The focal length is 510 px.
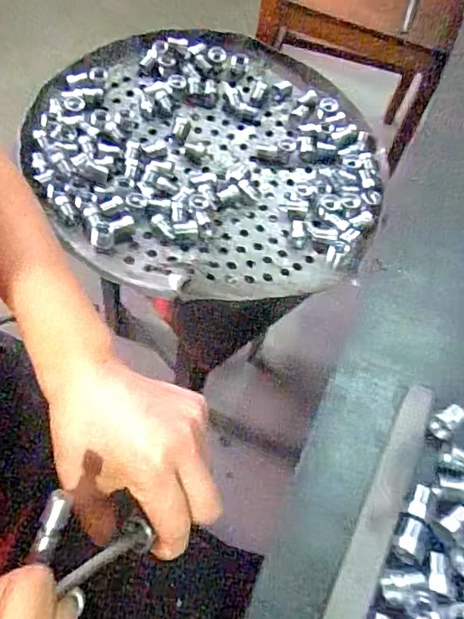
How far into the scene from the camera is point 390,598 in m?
0.329

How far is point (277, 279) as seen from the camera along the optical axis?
19.54 inches

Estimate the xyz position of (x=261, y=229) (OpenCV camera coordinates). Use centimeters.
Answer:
(3.1, -8.7, 53.6)

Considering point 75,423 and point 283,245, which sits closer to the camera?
point 75,423

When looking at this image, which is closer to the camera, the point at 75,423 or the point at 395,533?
the point at 75,423

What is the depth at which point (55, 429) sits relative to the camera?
0.278 m

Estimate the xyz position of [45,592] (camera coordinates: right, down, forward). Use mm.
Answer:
(-77, 115, 221)

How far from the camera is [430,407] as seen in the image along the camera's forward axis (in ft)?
1.308

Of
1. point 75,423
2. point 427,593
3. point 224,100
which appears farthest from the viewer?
point 224,100

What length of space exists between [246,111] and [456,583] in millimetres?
505

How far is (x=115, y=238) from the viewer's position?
48.2 centimetres

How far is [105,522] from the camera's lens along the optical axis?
0.283 m

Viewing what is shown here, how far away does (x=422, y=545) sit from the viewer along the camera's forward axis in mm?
342

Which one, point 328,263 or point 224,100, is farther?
point 224,100

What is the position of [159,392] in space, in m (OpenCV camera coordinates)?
(-0.042, 0.046, 0.295)

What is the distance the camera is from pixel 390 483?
36.9 centimetres

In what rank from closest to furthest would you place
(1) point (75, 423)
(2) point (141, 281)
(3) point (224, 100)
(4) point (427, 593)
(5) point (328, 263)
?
(1) point (75, 423), (4) point (427, 593), (2) point (141, 281), (5) point (328, 263), (3) point (224, 100)

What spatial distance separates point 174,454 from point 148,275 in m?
0.230

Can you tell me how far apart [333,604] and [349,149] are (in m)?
0.447

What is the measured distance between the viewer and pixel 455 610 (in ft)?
1.071

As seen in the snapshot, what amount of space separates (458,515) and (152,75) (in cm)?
54.7

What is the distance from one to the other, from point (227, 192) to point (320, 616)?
382 millimetres

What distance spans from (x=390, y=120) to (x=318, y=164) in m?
0.102
